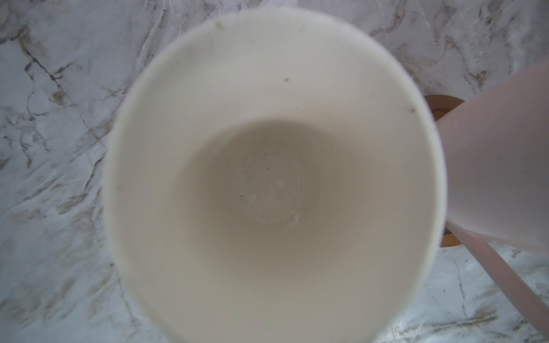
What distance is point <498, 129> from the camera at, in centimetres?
Roughly 7.4 centimetres.
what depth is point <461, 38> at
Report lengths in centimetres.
Roughly 16.2 centimetres.
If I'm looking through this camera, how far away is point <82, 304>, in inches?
Roughly 6.1 inches.
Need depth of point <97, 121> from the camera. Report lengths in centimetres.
Roughly 16.1 centimetres.
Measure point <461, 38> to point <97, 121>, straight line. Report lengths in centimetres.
Roughly 31.2 centimetres.
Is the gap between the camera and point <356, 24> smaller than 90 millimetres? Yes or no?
No.
